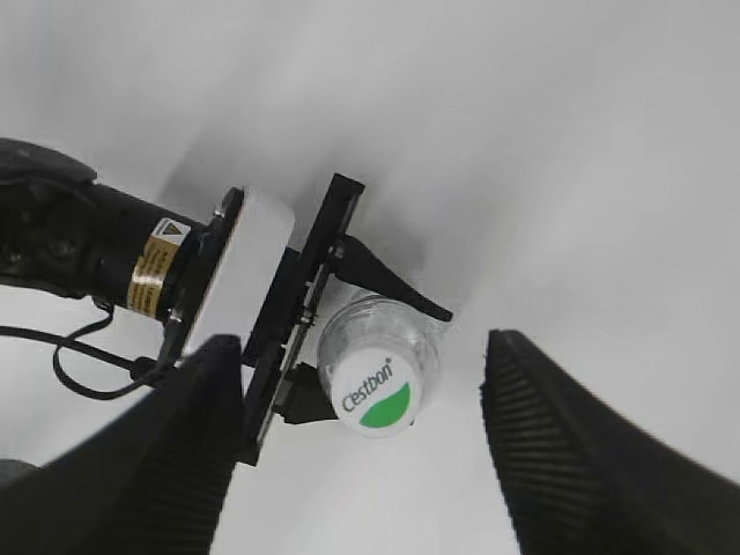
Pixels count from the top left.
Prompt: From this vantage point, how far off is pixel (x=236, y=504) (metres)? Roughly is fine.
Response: 0.39 metres

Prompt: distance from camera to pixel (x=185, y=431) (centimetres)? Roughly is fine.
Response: 9 centimetres

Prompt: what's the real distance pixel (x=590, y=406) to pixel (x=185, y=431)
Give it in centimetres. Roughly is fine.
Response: 6 centimetres

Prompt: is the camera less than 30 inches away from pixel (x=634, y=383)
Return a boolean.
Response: true

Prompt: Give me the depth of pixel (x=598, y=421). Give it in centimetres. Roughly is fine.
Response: 8 centimetres

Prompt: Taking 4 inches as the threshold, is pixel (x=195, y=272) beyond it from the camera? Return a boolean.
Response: true

